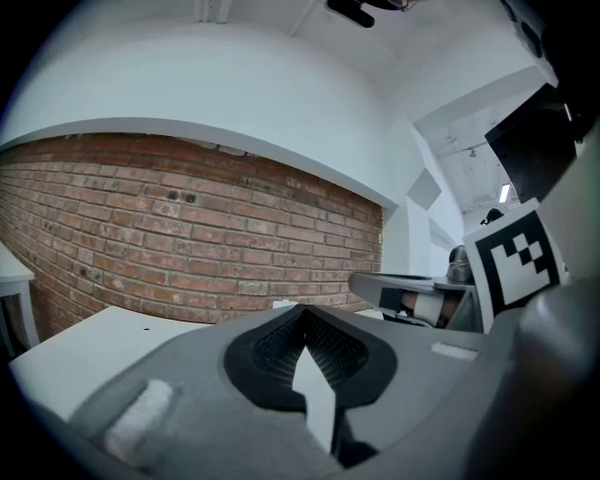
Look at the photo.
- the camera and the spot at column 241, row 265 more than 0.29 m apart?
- yep
